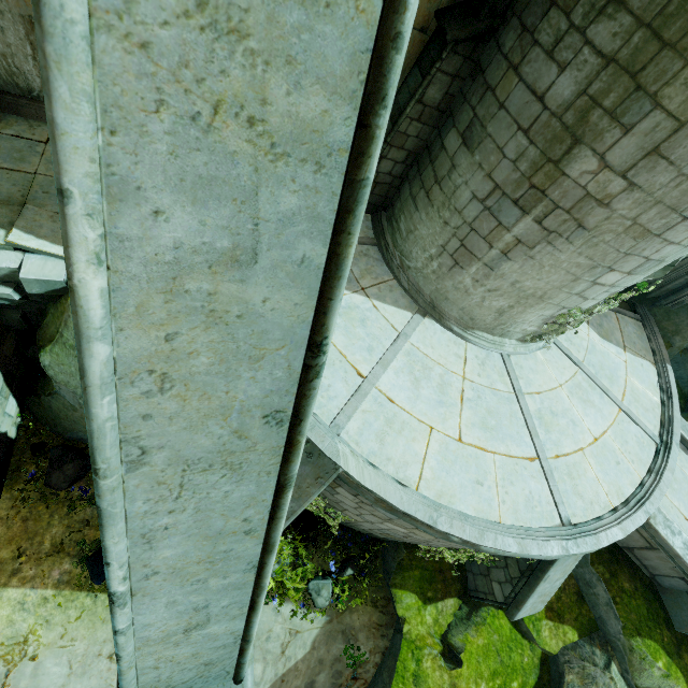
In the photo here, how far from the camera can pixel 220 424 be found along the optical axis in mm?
1368

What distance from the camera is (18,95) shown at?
6129mm

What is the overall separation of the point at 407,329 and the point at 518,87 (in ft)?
14.4

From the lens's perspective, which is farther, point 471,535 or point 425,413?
point 425,413

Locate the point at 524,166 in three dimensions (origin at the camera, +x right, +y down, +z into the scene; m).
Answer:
(2.86, -2.82, 5.46)

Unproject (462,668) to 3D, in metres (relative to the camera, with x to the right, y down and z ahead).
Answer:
(2.47, 6.75, 7.16)

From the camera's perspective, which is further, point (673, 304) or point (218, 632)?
point (673, 304)

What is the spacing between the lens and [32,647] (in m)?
6.09

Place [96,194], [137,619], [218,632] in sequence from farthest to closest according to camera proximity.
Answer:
[218,632] → [137,619] → [96,194]

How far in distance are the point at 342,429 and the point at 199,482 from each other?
4452 millimetres

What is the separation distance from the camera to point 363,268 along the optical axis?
782cm

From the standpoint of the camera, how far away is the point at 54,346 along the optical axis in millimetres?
5613

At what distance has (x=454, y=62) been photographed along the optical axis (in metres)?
5.95

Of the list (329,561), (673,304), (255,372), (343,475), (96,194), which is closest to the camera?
(96,194)

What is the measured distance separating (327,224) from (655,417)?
481 inches

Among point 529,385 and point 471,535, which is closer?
point 471,535

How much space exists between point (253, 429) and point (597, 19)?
20.6ft

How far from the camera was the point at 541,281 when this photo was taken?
6531mm

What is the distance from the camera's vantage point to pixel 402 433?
626 cm

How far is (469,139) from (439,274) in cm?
254

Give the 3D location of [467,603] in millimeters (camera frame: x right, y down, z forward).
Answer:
(2935, 6191, 8203)

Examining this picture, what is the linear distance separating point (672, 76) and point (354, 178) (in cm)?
557

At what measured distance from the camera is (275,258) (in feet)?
3.61
